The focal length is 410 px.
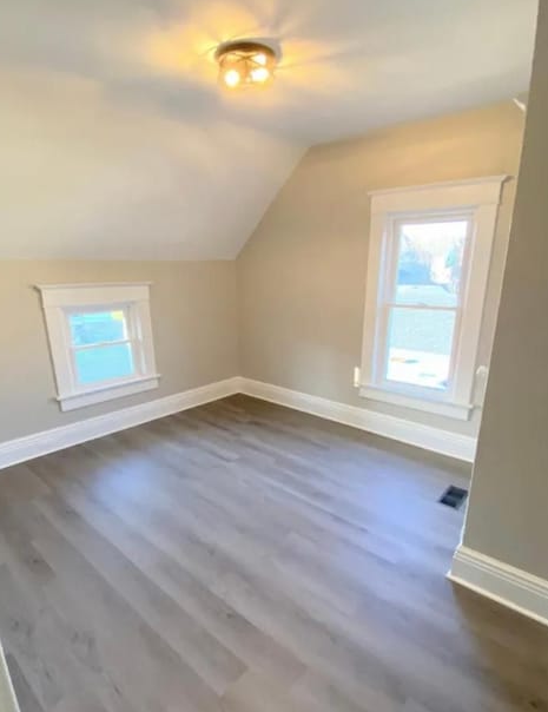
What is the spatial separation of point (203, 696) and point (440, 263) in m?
2.87

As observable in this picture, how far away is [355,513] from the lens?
2.36m

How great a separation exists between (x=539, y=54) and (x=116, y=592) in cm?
263

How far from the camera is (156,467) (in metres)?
2.86

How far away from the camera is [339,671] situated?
1.44 metres

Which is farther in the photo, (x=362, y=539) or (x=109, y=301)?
(x=109, y=301)

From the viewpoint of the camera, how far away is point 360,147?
3121mm

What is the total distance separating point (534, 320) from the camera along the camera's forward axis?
1.56 metres

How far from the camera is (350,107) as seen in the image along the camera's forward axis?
246cm

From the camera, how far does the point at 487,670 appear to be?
147 cm

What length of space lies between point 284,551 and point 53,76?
99.7 inches

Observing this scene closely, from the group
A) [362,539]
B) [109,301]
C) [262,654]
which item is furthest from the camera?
[109,301]

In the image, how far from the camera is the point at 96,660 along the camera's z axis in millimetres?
1444

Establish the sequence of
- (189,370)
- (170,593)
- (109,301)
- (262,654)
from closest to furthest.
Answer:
(262,654)
(170,593)
(109,301)
(189,370)

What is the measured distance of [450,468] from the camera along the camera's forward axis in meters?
2.89

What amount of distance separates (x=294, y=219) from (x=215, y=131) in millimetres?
1144

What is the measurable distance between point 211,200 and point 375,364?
190 centimetres

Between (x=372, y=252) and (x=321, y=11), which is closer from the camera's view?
(x=321, y=11)

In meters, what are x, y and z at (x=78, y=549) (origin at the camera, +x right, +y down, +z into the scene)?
(-1.01, 1.00, 2.00)

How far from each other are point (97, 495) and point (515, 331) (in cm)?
243

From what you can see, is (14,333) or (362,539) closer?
(362,539)

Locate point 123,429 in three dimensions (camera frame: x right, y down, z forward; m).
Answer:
(-1.34, 0.66, 3.50)

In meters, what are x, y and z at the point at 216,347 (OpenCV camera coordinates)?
(-0.61, -0.08, 4.23)
